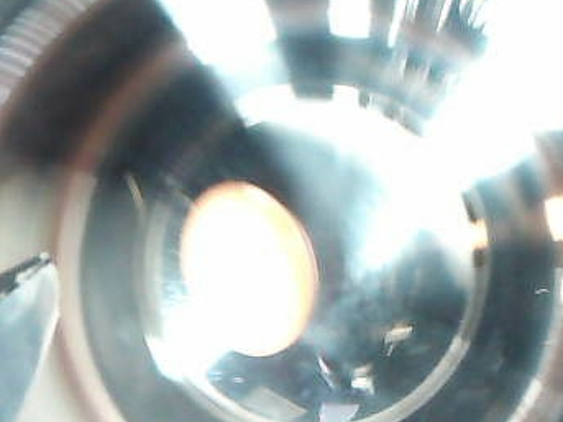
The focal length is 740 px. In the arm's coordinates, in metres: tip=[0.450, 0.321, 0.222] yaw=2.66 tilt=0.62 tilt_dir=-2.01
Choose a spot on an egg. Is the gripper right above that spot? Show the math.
Egg: pixel (250, 268)
Where the gripper would land: (336, 300)
Gap right in the picture ≈ -0.035 m
Gap up in the picture ≈ 0.012 m
Picture right, in the arm's axes = (cos(yaw), sin(yaw)) = (cos(2.66), sin(2.66)) = (-0.886, 0.463)
Picture up, in the arm's axes = (-sin(yaw), cos(yaw)) = (-0.463, -0.886)
Move = gap right * picture right + gap up * picture up = -0.035 * (-0.886, 0.463) + 0.012 * (-0.463, -0.886) = (0.025, -0.027) m
Goal = tip + move = (0.450, 0.321) + (0.025, -0.027) = (0.475, 0.294) m
Length of the move = sqrt(0.025^2 + (-0.027)^2) = 0.037 m
Lined up (within 0.02 m)? 0.037 >= 0.02, so no
